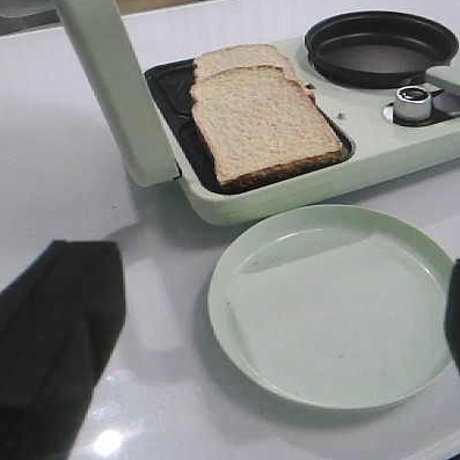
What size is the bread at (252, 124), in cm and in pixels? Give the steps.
True span ≈ 10.3 cm
Opposite edges: (204, 140), (315, 105)
Apparent span = √((315 − 204)² + (140 − 105)²) = 116 px
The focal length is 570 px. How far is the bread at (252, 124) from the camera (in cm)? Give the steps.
Depth = focal length × true span / apparent span = 570 × 10.3 / 116 = 50.6 cm
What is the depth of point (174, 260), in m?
0.461
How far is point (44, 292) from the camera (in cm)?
8.9
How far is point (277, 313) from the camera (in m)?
0.410
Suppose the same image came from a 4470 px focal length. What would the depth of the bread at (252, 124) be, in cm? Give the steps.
Depth = focal length × true span / apparent span = 4470 × 10.3 / 116 = 396.9 cm
